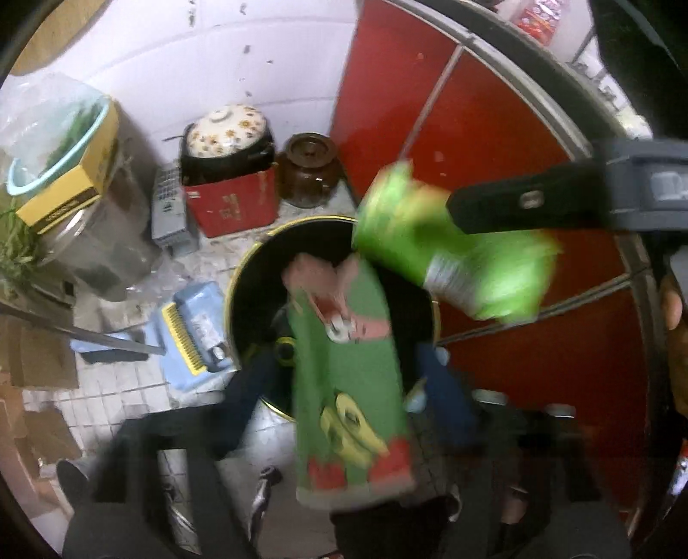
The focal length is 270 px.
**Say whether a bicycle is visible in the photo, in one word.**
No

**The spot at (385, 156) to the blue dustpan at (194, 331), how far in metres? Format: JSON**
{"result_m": 0.696}

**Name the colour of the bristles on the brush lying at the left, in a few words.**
Yellow

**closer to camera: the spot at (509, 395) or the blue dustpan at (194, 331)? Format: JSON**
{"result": "spot at (509, 395)"}

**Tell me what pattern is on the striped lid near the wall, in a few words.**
Not striped; it has a floral pattern

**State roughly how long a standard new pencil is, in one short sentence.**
A standard new pencil is about 19 centimetres long.

